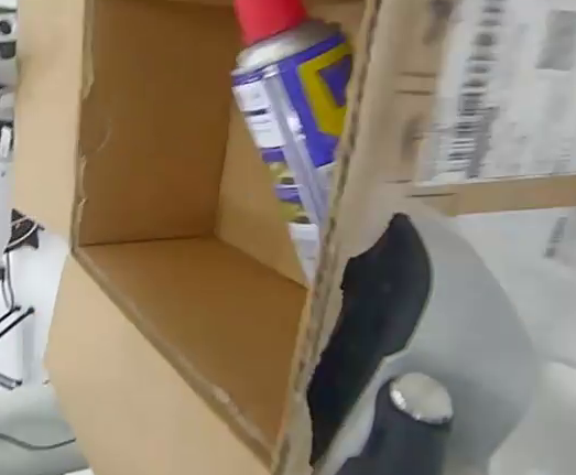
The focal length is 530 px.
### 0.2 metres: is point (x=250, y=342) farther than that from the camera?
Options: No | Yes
Yes

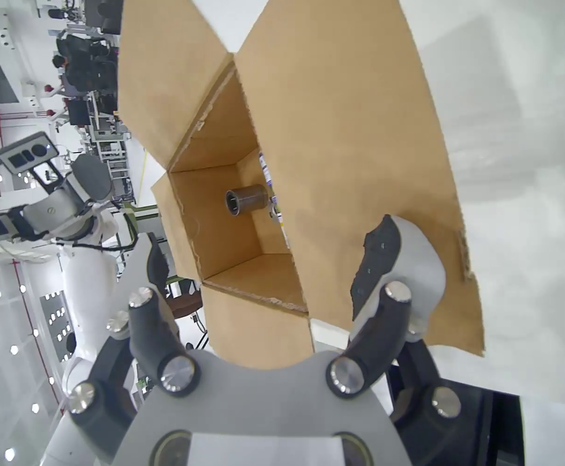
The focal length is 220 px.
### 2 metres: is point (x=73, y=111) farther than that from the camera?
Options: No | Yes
Yes

